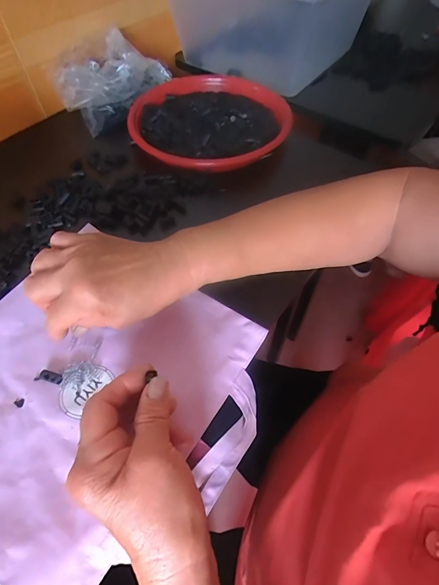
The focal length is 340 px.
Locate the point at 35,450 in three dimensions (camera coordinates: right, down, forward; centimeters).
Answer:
(-14.7, 12.7, 27.2)

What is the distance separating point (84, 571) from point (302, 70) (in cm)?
80.5

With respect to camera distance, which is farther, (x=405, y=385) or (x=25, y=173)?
(x=25, y=173)

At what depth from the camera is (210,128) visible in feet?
1.550

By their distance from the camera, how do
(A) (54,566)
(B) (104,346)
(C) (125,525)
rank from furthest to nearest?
(B) (104,346), (A) (54,566), (C) (125,525)

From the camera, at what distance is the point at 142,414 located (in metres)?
0.233

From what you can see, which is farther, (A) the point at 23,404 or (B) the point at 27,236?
(B) the point at 27,236

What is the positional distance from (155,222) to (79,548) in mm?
321

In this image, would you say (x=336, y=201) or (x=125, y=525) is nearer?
(x=125, y=525)

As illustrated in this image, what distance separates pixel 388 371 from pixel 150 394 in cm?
18.5

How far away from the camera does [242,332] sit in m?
0.323

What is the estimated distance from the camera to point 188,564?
191mm

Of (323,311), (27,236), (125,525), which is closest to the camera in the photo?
(125,525)

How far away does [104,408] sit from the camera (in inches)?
8.90

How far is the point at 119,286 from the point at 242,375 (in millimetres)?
136

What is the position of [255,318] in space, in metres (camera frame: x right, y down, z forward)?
(0.119, 0.085, 1.134)

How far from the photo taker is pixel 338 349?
3.813 ft

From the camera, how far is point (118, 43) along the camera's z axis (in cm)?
52.8

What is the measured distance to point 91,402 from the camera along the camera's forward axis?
0.753 feet

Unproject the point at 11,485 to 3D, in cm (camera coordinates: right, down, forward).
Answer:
(-15.7, 14.6, 25.6)

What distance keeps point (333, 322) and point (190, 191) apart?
32.21 inches

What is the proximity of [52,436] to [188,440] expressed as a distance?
4.46 inches

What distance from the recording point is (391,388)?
0.254 metres
